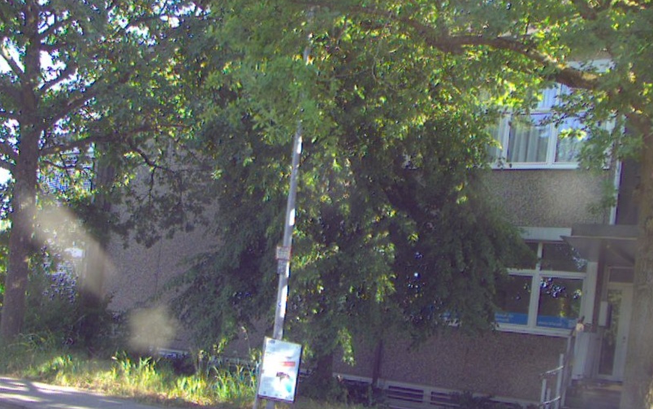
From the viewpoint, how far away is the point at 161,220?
24.5m

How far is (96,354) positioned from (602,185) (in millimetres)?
13874

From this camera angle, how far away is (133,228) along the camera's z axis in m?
21.8

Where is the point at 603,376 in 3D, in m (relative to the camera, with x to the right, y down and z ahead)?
(6.41, 3.85, 18.96)

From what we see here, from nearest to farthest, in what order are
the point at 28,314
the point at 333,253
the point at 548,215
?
1. the point at 333,253
2. the point at 28,314
3. the point at 548,215

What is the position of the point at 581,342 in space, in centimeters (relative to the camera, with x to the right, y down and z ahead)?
(486, 258, 1575)

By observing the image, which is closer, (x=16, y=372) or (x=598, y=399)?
(x=16, y=372)

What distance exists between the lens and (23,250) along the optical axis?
632 inches

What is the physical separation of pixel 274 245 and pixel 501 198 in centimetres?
771

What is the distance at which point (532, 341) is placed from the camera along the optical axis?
1914 cm

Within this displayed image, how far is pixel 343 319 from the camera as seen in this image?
13.9 metres

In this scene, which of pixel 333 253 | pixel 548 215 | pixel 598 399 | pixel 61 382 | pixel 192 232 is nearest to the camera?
pixel 61 382

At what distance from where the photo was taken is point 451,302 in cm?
1525

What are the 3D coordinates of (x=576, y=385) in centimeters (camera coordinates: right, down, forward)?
(512, 359, 1673)

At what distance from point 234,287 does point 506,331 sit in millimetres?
7852

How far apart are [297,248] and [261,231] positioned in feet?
3.17

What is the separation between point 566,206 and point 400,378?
5.59 m

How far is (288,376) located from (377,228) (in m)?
3.64

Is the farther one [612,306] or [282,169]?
[612,306]

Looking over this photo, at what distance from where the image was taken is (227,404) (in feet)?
40.2

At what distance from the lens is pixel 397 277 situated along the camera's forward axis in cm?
1551

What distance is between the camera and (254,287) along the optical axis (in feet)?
49.2

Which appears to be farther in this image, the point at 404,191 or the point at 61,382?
the point at 404,191
